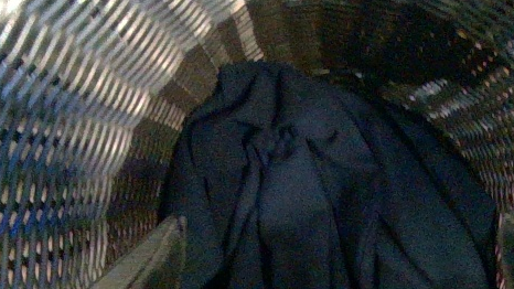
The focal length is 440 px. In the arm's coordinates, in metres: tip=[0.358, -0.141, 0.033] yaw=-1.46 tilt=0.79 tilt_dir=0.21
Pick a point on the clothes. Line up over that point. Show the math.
Clothes: pixel (328, 243)
Spot straight below the gripper: (333, 238)
Gap right in the image ≈ -0.003 m
Gap up in the image ≈ -0.004 m
Image right, in the arm's axes = (cos(yaw), sin(yaw)) = (cos(-1.46), sin(-1.46)) = (0.111, -0.994)
Image up, in the arm's axes = (-sin(yaw), cos(yaw)) = (0.994, 0.111)
Move = gap right × image right + gap up × image up = -0.003 × (0.111, -0.994) + (-0.004) × (0.994, 0.111) = (-0.004, 0.003) m
New position = tip + move = (0.358, -0.141) + (-0.004, 0.003) = (0.354, -0.138) m
Length of the move = √((-0.004)² + 0.003²) = 0.005 m
Lined up before the move (within 0.02 m)? 0.005 < 0.02, so yes
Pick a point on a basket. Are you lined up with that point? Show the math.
Basket: pixel (75, 22)
Spot straight below the gripper: (333, 238)
Gap right in the image ≈ -0.129 m
Gap up in the image ≈ 0.102 m
Image right, in the arm's axes = (cos(yaw), sin(yaw)) = (cos(-1.46), sin(-1.46)) = (0.111, -0.994)
Image up, in the arm's axes = (-sin(yaw), cos(yaw)) = (0.994, 0.111)
Move = gap right × image right + gap up × image up = -0.129 × (0.111, -0.994) + 0.102 × (0.994, 0.111) = (0.087, 0.140) m
New position = tip + move = (0.358, -0.141) + (0.087, 0.140) = (0.445, -0.001) m
Length of the move = √(0.087² + 0.140²) = 0.165 m
Lined up (within 0.02 m)? 0.165 ≥ 0.02, so no
